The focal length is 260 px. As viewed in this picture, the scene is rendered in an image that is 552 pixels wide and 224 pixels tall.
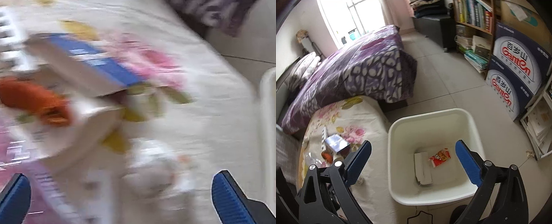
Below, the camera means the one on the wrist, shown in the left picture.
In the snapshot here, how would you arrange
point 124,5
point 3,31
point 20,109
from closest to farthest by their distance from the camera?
point 20,109
point 3,31
point 124,5

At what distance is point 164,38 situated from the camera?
1.007 feet

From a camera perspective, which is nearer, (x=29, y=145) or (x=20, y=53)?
(x=29, y=145)

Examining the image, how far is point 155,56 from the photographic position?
0.938 feet

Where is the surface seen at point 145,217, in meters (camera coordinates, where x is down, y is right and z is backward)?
(0.080, 0.007, -0.190)

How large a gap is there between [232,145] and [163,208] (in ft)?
0.304

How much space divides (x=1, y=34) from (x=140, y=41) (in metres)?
0.151

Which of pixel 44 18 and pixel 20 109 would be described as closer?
pixel 20 109

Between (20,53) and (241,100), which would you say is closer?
(20,53)

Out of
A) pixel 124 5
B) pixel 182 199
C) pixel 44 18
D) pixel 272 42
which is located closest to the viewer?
pixel 182 199

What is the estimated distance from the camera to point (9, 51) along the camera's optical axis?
210mm

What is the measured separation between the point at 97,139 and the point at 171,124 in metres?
0.067

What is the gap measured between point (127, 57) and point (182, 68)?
0.058 m

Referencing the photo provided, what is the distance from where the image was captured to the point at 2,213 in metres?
0.080

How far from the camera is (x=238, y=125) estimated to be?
23.7cm

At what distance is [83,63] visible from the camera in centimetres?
19.6

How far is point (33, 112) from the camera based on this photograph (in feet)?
0.619

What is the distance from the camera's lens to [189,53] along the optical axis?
0.991ft

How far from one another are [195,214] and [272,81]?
17.3cm

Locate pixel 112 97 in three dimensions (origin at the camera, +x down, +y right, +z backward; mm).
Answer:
(-12, -20, -211)

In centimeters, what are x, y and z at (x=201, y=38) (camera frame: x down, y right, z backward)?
(-17.2, 15.0, -59.0)

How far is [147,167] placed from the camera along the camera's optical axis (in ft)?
0.579

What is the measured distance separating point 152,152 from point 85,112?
0.054 m
